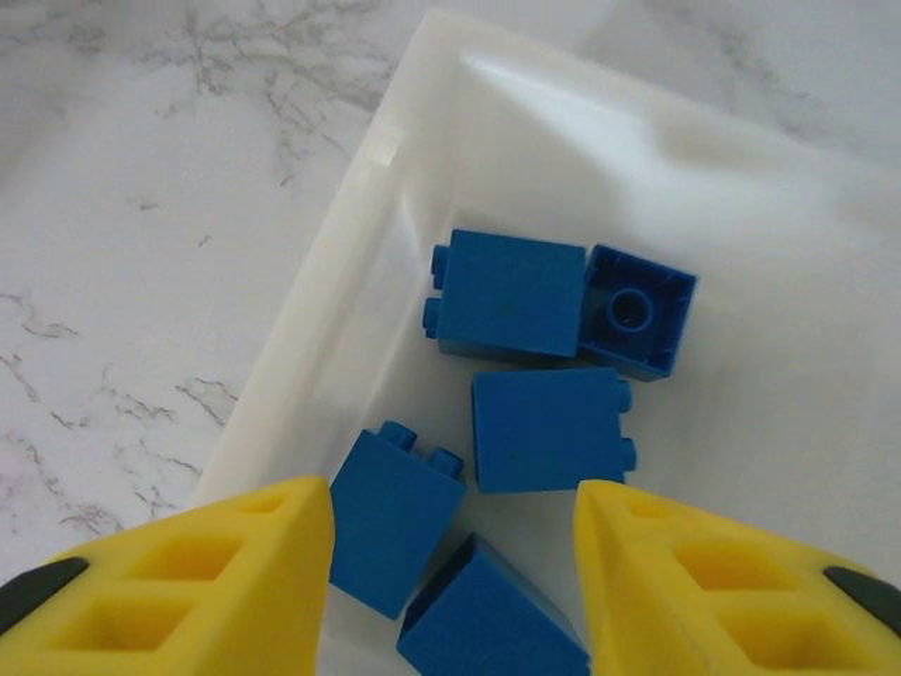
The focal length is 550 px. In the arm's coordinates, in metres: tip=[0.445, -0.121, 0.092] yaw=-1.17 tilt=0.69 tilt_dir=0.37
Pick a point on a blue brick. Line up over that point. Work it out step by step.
Blue brick: pixel (396, 499)
Going straight down, the gripper lands at: (451, 482)
Gap right in the picture ≈ -0.014 m
Gap up in the picture ≈ -0.005 m
Picture right, in the arm's axes = (cos(yaw), sin(yaw)) = (cos(-1.17), sin(-1.17)) = (0.390, -0.921)
Picture up, in the arm's axes = (-sin(yaw), cos(yaw)) = (0.921, 0.390)
Move = gap right · picture right + gap up · picture up = -0.014 · (0.390, -0.921) + (-0.005) · (0.921, 0.390) = (-0.010, 0.011) m
Goal = tip + move = (0.445, -0.121) + (-0.010, 0.011) = (0.435, -0.110) m
Distance to move = √((-0.010)² + 0.011²) = 0.015 m
Lined up to begin with (within 0.02 m)? 0.015 < 0.02, so yes
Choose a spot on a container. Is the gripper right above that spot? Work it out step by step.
Container: pixel (499, 134)
Going straight down, the gripper lands at: (451, 482)
Gap right in the picture ≈ 0.011 m
Gap up in the picture ≈ 0.082 m
Picture right, in the arm's axes = (cos(yaw), sin(yaw)) = (cos(-1.17), sin(-1.17)) = (0.390, -0.921)
Picture up, in the arm's axes = (-sin(yaw), cos(yaw)) = (0.921, 0.390)
Move = gap right · picture right + gap up · picture up = 0.011 · (0.390, -0.921) + 0.082 · (0.921, 0.390) = (0.080, 0.022) m
Goal = tip + move = (0.445, -0.121) + (0.080, 0.022) = (0.525, -0.099) m
Distance to move = √(0.080² + 0.022²) = 0.083 m
Lined up (within 0.02 m)? 0.083 ≥ 0.02, so no
